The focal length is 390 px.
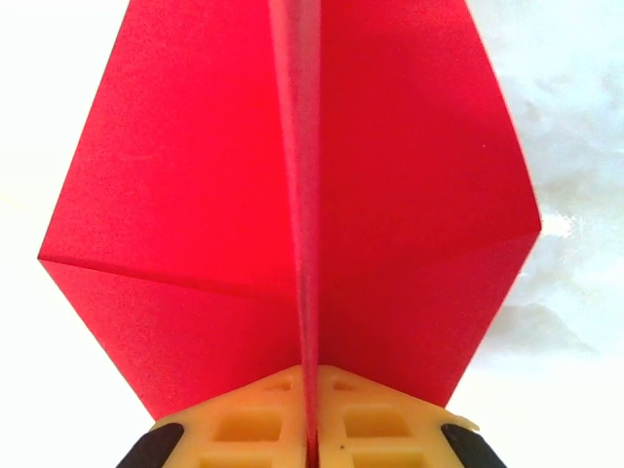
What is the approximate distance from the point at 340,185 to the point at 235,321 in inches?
1.71

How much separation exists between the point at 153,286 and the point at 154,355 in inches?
0.71

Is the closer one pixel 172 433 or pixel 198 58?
pixel 172 433

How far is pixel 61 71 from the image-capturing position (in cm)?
11.6

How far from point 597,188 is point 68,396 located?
180mm

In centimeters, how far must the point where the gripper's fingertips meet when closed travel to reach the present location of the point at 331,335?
1.2

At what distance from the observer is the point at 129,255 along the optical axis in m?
0.097

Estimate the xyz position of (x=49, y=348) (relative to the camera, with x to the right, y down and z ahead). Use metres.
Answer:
(-0.091, 0.038, 0.131)

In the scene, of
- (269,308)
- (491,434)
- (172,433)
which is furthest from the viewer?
(491,434)

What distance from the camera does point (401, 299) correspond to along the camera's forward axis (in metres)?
0.098

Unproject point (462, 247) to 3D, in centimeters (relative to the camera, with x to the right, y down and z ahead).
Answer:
(3.9, 0.2, 10.0)

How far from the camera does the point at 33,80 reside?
0.117 metres

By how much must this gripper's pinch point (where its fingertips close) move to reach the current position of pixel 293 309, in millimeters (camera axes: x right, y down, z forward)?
(-5, -17, 3)

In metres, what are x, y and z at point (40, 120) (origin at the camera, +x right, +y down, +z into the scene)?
(-0.085, -0.037, 0.119)

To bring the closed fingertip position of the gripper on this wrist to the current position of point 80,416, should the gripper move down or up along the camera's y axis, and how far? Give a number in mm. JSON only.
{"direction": "down", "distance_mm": 28}

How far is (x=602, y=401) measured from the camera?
0.113m

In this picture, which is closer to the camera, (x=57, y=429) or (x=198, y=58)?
(x=198, y=58)

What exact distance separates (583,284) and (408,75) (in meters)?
0.077

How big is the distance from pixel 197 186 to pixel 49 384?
0.318 ft

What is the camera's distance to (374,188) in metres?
0.098

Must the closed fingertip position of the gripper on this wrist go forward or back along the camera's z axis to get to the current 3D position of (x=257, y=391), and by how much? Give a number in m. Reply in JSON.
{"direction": "back", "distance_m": 0.018}

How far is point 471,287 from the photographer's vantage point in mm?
102

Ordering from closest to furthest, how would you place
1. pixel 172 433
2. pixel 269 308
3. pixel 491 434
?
pixel 172 433 < pixel 269 308 < pixel 491 434

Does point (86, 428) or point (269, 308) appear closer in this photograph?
point (269, 308)

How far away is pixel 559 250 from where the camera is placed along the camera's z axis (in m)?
0.108

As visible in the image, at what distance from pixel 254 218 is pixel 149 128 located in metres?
0.037

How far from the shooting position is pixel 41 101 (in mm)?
118
